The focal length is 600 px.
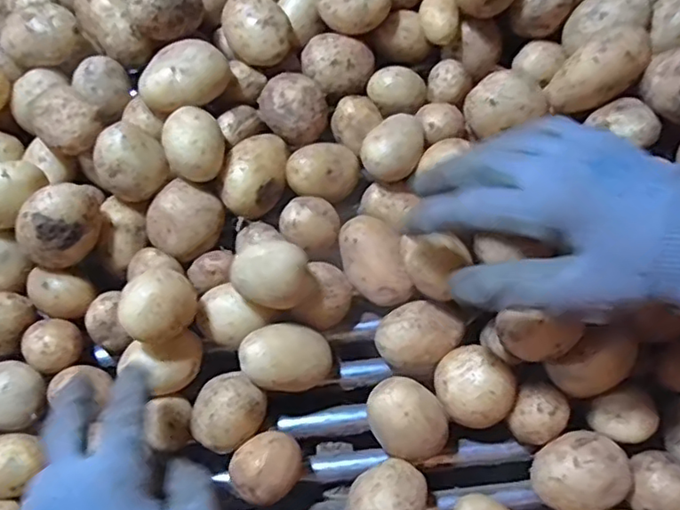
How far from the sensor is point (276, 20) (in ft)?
1.45

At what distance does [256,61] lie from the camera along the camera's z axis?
1.470ft

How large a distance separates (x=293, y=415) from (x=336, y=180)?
16.7cm

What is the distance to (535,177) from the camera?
0.30 meters

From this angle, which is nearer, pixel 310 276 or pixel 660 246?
pixel 660 246

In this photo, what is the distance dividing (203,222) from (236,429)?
141 millimetres

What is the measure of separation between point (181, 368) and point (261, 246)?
95 millimetres

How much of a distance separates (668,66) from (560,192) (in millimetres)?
168

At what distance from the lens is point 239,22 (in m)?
0.44

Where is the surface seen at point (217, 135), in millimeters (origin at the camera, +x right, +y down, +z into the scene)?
(-84, -81, 407)

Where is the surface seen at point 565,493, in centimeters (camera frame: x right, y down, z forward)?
(13.2, 14.0, 35.4)

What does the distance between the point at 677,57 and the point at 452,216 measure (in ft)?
0.62

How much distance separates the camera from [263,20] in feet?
1.43

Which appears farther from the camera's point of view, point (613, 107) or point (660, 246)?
point (613, 107)

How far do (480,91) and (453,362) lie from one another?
0.19 metres

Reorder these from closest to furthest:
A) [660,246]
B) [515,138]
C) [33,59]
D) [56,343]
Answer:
[660,246]
[515,138]
[56,343]
[33,59]

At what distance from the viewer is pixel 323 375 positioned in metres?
0.39

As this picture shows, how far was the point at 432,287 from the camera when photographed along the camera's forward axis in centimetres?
38.4

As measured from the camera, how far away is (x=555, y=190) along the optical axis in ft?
0.95

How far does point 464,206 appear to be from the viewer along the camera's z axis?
318mm

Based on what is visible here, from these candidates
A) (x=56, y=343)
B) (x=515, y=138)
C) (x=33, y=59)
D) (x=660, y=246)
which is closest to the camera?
(x=660, y=246)

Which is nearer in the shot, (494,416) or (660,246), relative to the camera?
(660,246)

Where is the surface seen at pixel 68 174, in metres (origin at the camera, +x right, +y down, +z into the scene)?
(-0.199, -0.059, 0.430)
